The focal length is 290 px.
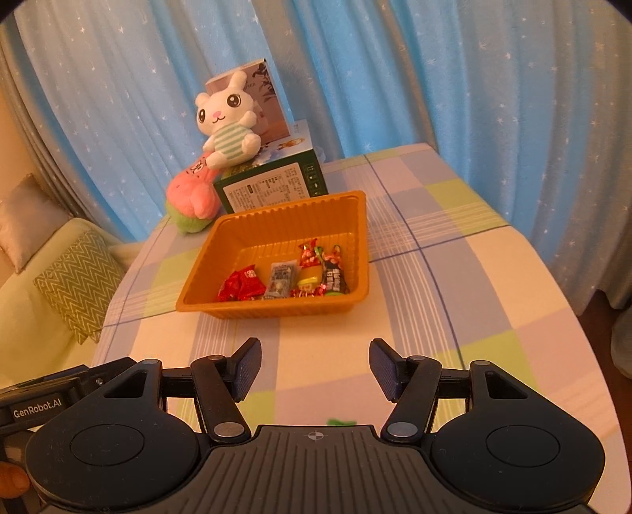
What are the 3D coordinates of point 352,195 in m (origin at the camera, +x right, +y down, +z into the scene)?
(0.059, -0.121, 0.451)

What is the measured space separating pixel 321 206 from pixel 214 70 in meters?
0.60

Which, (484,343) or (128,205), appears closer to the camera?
(484,343)

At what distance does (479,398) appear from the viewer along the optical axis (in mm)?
64

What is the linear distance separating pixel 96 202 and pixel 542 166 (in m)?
1.89

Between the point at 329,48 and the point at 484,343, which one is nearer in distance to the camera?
the point at 484,343

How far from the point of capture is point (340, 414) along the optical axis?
29.1cm

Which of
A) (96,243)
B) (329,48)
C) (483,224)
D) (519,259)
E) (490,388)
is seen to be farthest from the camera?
(96,243)

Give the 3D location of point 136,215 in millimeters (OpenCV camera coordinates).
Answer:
(-864, -280, 1231)

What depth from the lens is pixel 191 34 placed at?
23.61 inches

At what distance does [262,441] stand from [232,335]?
38.1 centimetres

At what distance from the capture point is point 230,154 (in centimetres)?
51.0

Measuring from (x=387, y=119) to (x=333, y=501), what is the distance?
86.8 cm

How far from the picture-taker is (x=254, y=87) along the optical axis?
0.52m

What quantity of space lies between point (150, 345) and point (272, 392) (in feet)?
0.85

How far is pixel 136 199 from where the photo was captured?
45.55 inches

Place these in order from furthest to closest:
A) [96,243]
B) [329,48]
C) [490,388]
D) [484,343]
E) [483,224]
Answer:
[96,243] > [329,48] > [483,224] > [484,343] > [490,388]

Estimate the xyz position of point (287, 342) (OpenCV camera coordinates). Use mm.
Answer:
(-36, 91, 380)

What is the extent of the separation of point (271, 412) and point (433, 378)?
281 millimetres

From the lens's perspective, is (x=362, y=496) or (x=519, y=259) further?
(x=519, y=259)

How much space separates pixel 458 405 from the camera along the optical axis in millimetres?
248

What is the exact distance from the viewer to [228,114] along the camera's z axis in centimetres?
47.7

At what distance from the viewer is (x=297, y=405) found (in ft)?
1.03
